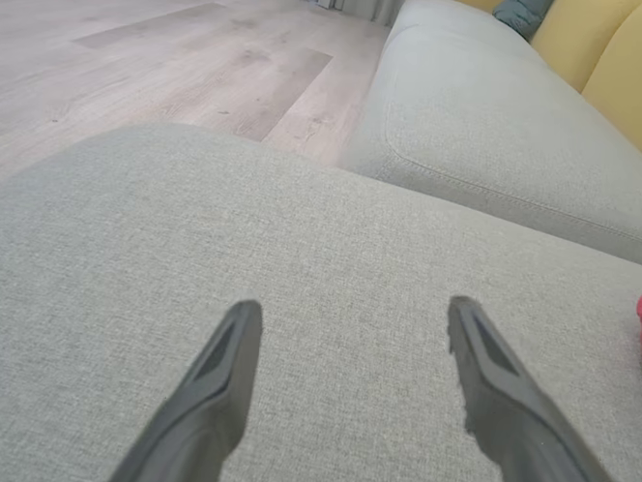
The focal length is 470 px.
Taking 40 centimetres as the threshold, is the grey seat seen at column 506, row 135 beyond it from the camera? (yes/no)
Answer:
Yes
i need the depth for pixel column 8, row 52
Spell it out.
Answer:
One hundred thirty-nine centimetres
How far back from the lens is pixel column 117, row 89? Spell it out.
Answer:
One hundred thirty-seven centimetres
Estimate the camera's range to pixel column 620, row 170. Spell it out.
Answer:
Seventy centimetres
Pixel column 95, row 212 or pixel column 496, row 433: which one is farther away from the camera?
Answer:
Pixel column 95, row 212
